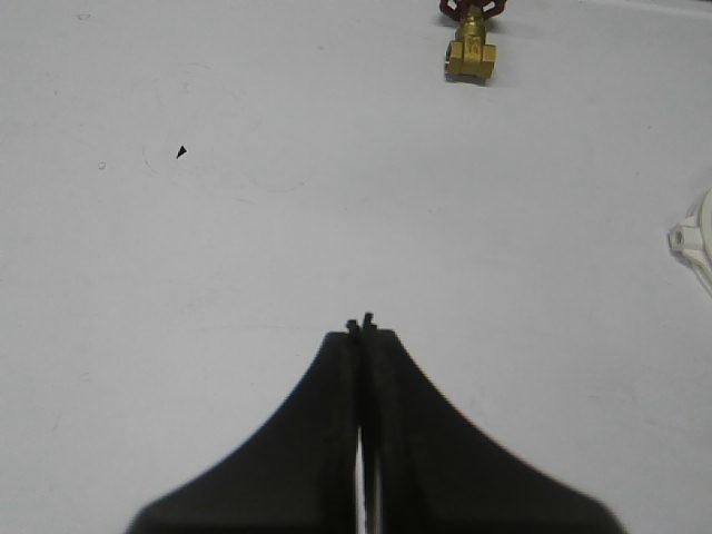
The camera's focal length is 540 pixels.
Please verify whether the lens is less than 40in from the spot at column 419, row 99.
Yes.
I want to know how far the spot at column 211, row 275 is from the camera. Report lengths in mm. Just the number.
333
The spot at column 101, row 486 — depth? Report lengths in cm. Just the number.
27.5
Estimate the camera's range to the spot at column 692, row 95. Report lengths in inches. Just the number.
17.1
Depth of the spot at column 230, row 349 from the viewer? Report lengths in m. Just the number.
0.313
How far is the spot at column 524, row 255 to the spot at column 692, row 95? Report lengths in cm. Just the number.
21.4
